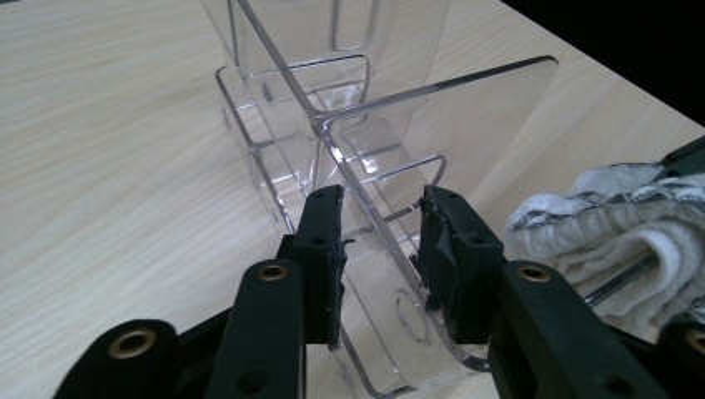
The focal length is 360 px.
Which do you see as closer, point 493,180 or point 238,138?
point 238,138

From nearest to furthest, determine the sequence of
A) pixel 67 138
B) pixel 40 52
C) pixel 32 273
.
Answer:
pixel 32 273
pixel 67 138
pixel 40 52

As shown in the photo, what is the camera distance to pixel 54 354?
18.3 cm

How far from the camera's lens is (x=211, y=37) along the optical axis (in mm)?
344

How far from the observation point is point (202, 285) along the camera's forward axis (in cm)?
21.5

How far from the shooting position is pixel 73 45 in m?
0.31

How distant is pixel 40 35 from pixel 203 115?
0.17m

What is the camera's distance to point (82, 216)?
0.23m

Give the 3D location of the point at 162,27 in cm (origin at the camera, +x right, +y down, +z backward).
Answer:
(-18.1, -16.4, -34.0)

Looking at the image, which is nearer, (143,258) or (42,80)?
(143,258)

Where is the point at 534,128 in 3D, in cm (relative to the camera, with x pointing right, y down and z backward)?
(17.7, -6.9, -34.9)

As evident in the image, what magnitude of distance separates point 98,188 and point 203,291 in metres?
0.10

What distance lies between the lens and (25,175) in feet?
0.77

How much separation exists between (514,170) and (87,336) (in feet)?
1.06

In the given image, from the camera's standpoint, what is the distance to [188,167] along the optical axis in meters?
0.26

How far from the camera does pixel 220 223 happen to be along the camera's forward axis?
0.785ft

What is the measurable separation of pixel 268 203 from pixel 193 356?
0.634ft

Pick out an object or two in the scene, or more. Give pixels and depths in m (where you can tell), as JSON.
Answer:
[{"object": "cloth", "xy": [607, 225], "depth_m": 0.133}, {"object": "organizer", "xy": [366, 150]}]
